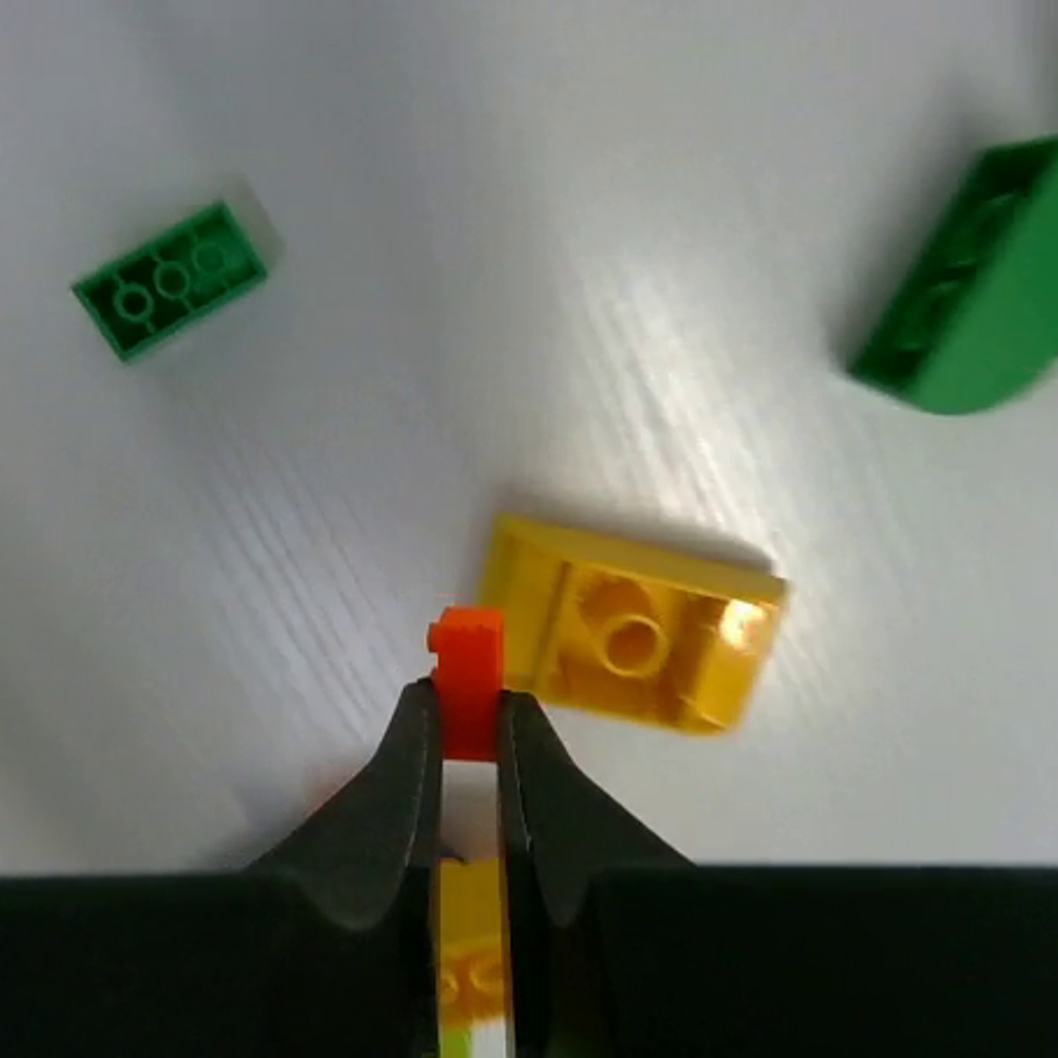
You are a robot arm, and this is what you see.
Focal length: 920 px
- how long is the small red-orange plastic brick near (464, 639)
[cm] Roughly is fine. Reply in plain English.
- It measures roughly 2 centimetres.
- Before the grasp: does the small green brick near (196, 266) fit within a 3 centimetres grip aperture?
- Yes
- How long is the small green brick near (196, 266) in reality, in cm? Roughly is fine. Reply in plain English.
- About 3 centimetres.
